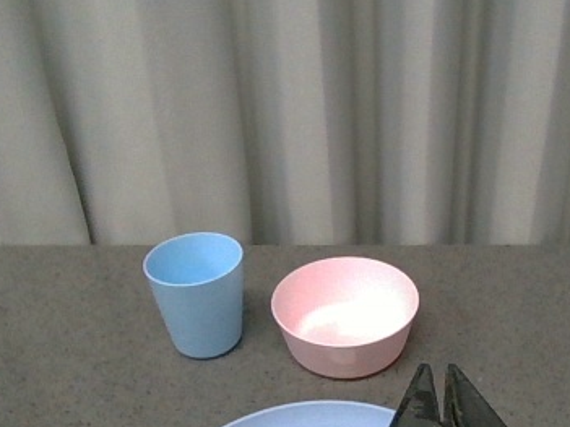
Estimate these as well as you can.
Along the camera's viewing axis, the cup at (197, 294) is 0.50 m out.
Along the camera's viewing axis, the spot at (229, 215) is 0.71 m out.
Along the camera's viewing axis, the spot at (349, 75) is 0.64 m out.
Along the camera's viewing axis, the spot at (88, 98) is 0.66 m out.
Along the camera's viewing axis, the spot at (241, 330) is 0.55 m out.
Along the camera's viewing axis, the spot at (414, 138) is 0.64 m out.
